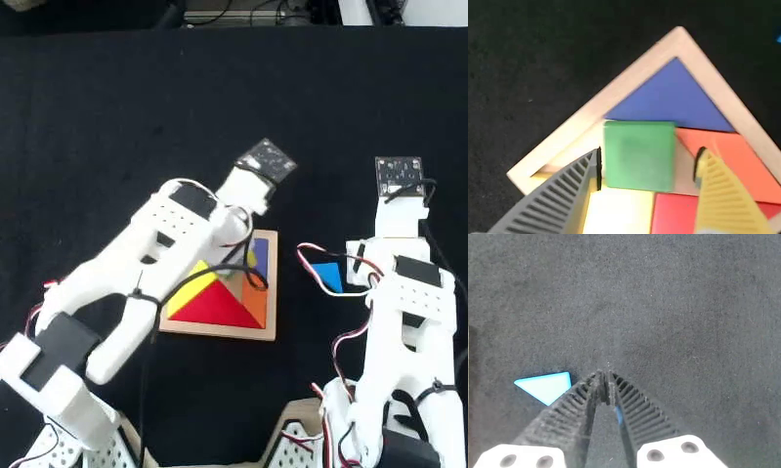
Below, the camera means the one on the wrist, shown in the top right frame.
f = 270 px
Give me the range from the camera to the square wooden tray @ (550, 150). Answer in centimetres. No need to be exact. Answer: The camera is 15 centimetres from the square wooden tray @ (550, 150).
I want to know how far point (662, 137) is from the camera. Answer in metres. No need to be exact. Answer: Roughly 0.14 metres.
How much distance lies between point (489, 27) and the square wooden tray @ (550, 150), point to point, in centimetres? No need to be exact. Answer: Just about 7 centimetres.
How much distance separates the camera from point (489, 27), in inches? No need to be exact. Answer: 5 inches or so.
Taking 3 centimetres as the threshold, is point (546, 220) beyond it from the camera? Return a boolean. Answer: True
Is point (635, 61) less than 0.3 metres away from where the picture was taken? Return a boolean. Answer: True
